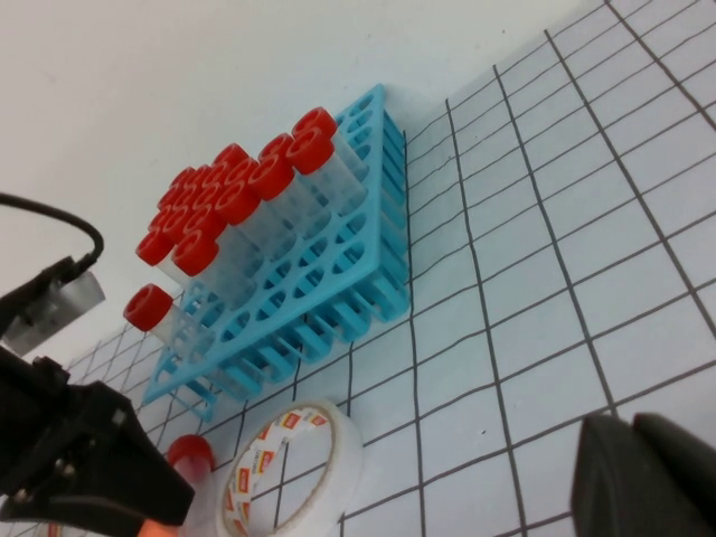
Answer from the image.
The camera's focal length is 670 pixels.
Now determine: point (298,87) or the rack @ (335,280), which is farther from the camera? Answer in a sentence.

In this photo, of point (298,87) and the rack @ (335,280), the more distant one is point (298,87).

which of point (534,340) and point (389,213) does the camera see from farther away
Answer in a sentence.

In terms of distance to the camera, between point (534,340) and point (389,213) the larger belongs to point (389,213).

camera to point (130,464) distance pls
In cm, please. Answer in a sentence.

Point (130,464) lies at roughly 32.7 cm from the camera.

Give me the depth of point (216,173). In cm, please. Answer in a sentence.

The image puts point (216,173) at a depth of 49.4 cm.

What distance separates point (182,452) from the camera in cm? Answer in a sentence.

The range from the camera to point (182,452) is 40.9 cm.

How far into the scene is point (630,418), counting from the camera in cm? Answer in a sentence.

Point (630,418) is at a depth of 26.3 cm.

